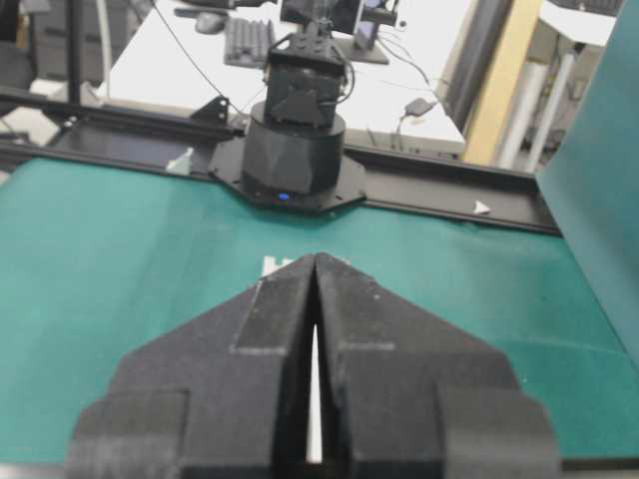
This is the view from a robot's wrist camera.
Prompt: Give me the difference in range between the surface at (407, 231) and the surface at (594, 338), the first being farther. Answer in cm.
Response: 10.6 cm farther.

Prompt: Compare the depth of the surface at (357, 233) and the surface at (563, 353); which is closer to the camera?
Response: The surface at (563, 353) is closer.

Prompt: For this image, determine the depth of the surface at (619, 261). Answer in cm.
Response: About 59.0 cm.

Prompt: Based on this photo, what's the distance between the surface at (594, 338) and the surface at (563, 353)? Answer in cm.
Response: roughly 4.9 cm

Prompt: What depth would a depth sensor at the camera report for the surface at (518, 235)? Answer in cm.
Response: It's roughly 73.7 cm from the lens.

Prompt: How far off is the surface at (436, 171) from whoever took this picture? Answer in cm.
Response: Roughly 84.1 cm from the viewpoint.

